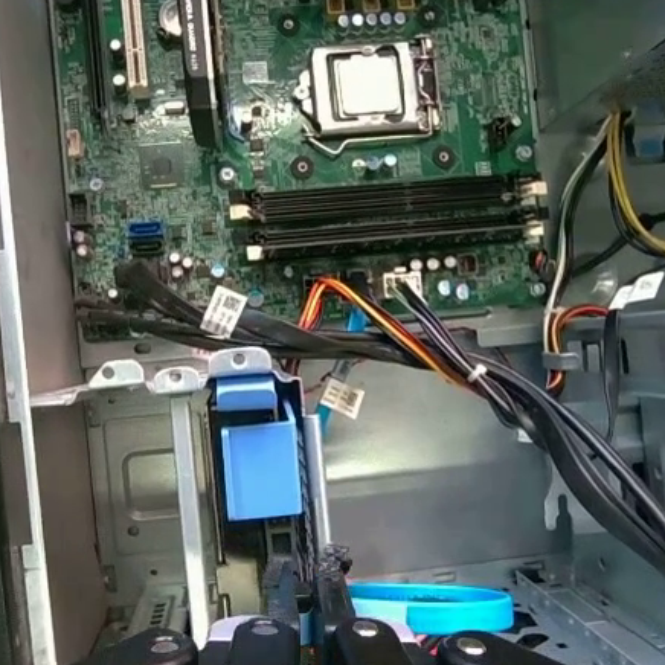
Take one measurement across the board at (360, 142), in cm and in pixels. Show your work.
Actual size ≈ 24.3 cm
Opposite edges: (65, 155), (531, 135)
Size in the image = √((531 - 65)² + (155 - 135)²) = 466 px
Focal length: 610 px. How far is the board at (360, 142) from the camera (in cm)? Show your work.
Depth = focal length · actual size / size in the image = 610 · 24.3 / 466 = 31.8 cm
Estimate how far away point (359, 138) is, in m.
0.312
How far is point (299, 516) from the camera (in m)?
0.173
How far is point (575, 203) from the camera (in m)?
0.314
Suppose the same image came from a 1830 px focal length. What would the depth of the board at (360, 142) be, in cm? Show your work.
Depth = focal length · actual size / size in the image = 1830 · 24.3 / 466 = 95.4 cm
